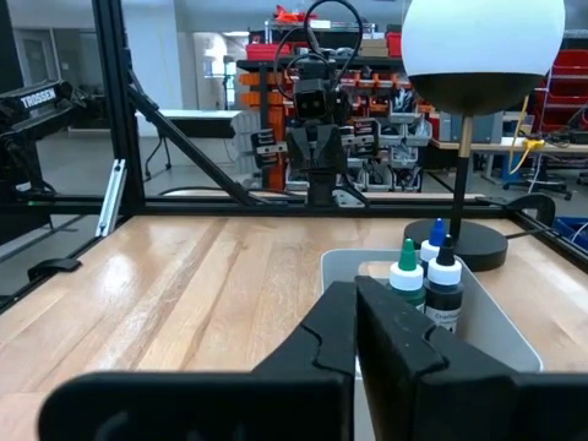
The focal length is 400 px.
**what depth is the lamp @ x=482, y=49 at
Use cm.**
roughly 44.9 cm

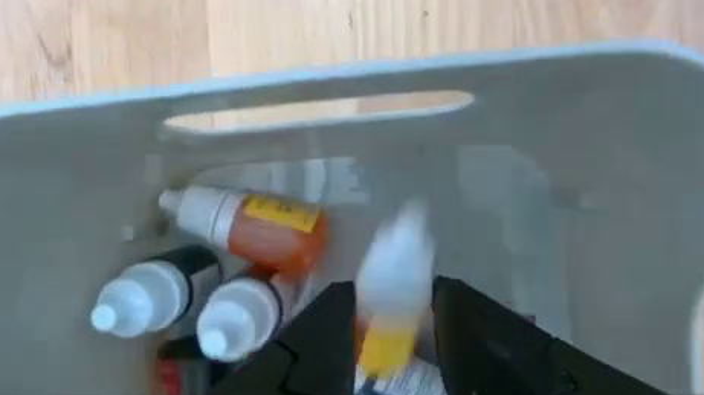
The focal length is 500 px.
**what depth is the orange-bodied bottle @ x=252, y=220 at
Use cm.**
roughly 13.0 cm

